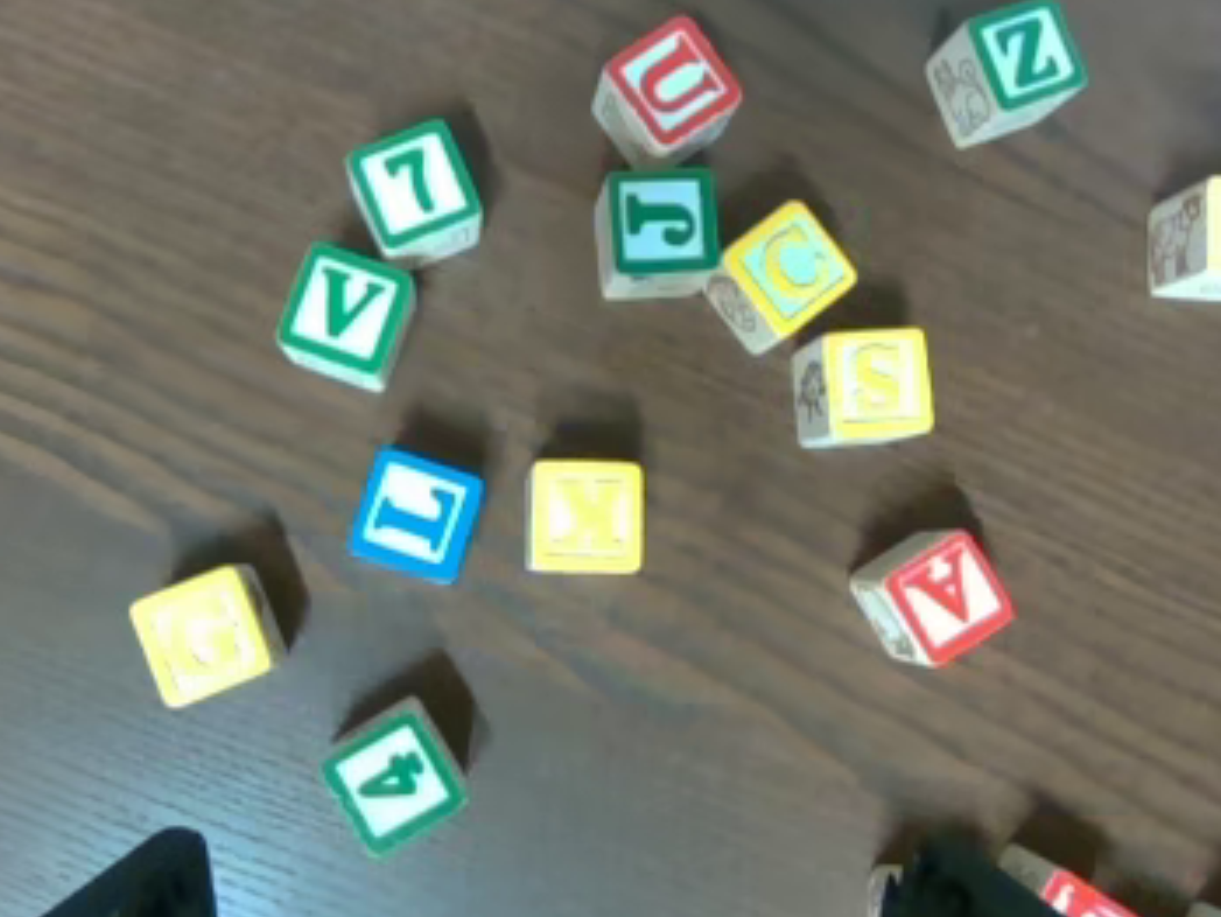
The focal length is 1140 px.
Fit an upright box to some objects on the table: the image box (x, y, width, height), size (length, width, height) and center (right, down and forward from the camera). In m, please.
1. green letter block: [595, 168, 126, 133], [0.032, 0.031, 0.030], [0.011, -0.063, 0.336] m
2. yellow letter block: [710, 200, 147, 154], [0.033, 0.030, 0.030], [0.047, -0.051, 0.340] m
3. red letter block: [591, 18, 151, 150], [0.033, 0.033, 0.030], [0.015, -0.102, 0.341] m
4. yellow letter block: [791, 329, 143, 119], [0.033, 0.031, 0.030], [0.072, -0.019, 0.341] m

